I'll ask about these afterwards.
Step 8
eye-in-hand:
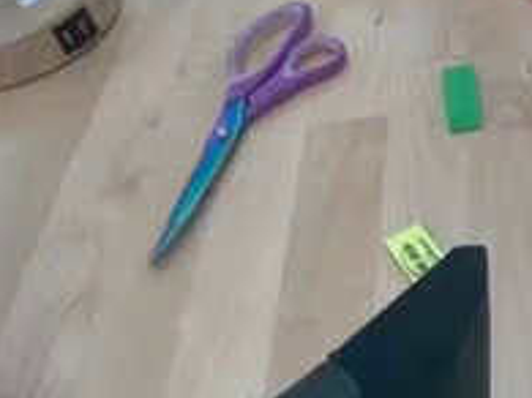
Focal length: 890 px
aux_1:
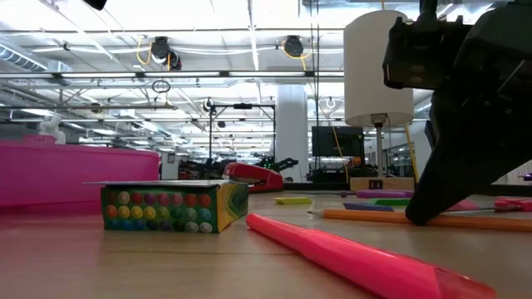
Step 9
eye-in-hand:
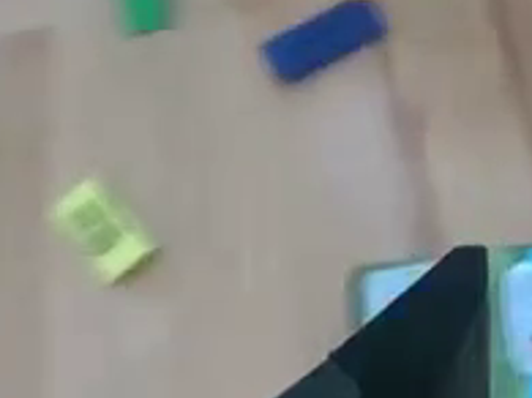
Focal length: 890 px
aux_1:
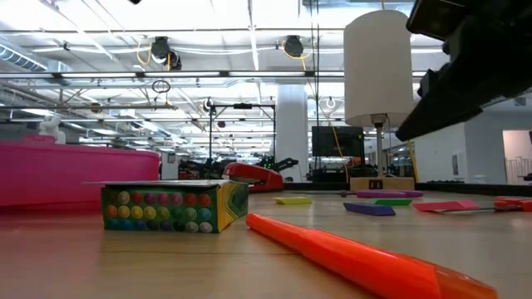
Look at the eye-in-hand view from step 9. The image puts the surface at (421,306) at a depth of 9 centimetres.
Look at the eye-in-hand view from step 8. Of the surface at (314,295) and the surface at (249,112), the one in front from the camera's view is the surface at (314,295).
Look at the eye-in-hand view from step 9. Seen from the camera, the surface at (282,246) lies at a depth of 34 centimetres.
